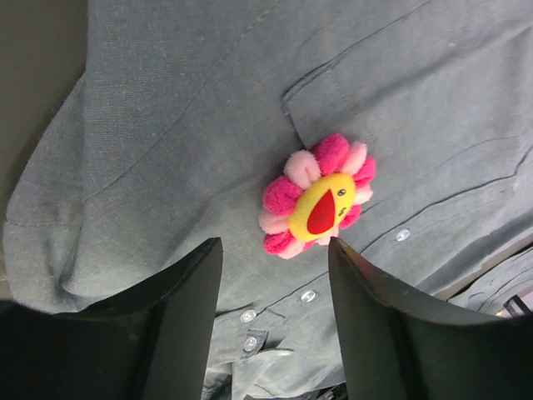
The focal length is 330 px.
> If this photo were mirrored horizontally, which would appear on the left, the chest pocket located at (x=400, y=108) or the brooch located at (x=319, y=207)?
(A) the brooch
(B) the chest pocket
B
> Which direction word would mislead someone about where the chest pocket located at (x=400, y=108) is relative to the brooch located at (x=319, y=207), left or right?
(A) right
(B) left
B
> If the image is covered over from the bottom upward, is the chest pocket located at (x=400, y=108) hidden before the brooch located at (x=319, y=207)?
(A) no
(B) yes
A
